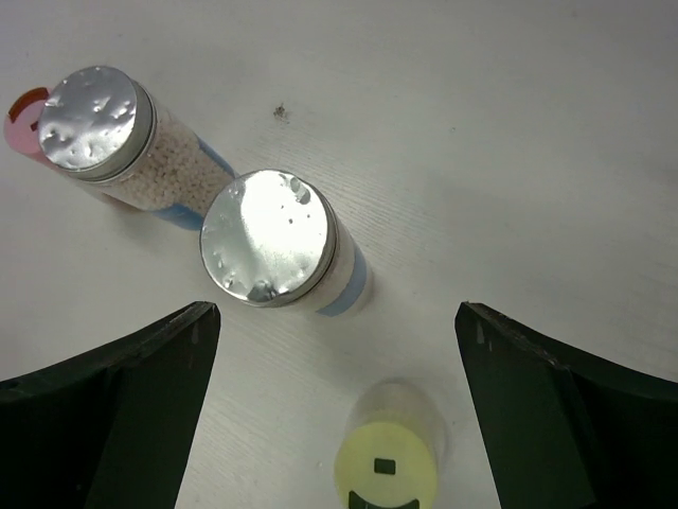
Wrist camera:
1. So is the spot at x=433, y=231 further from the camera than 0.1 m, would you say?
yes
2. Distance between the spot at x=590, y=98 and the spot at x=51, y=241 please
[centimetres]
approximately 45.8 cm
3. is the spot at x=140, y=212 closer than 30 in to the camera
yes
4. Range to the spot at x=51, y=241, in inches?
approximately 14.5 in
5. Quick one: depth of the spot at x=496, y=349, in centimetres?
approximately 11.2 cm
